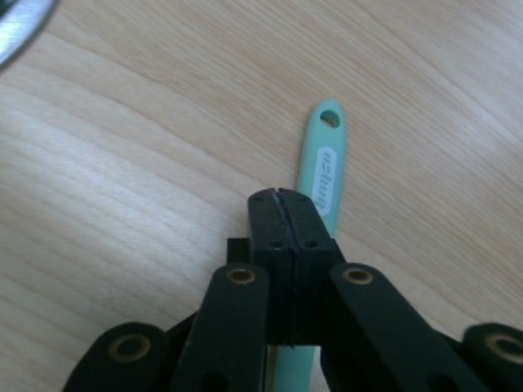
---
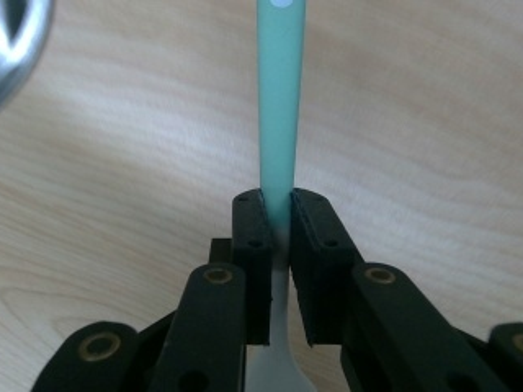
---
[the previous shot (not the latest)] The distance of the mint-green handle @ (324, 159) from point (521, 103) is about 4.2 in.
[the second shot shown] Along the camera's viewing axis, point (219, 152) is 6.3 in out.
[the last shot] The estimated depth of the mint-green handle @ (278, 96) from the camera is 3.2 in.
